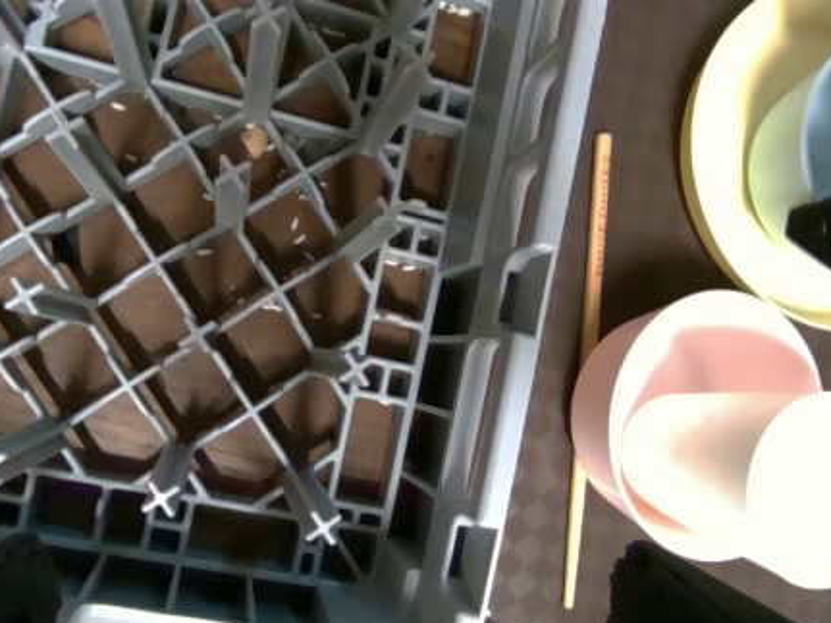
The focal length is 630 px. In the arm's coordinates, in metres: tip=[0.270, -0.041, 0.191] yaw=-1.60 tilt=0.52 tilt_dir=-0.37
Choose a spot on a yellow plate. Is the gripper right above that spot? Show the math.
Yellow plate: at (785, 35)
Spot straight below the gripper: (252, 432)
Gap right in the picture: about 0.275 m
Gap up in the picture: about 0.208 m
Picture right, in the arm's axes = (cos(yaw), sin(yaw)) = (cos(-1.60), sin(-1.60)) = (-0.029, -1.000)
Picture up, in the arm's axes = (-sin(yaw), cos(yaw)) = (1.000, -0.029)
Move = gap right * picture right + gap up * picture up = 0.275 * (-0.029, -1.000) + 0.208 * (1.000, -0.029) = (0.200, -0.281) m
New position = tip + move = (0.270, -0.041) + (0.200, -0.281) = (0.470, -0.322) m
Distance to move = sqrt(0.200^2 + (-0.281)^2) = 0.345 m
Lined up (within 0.02 m)? 0.345 >= 0.02, so no
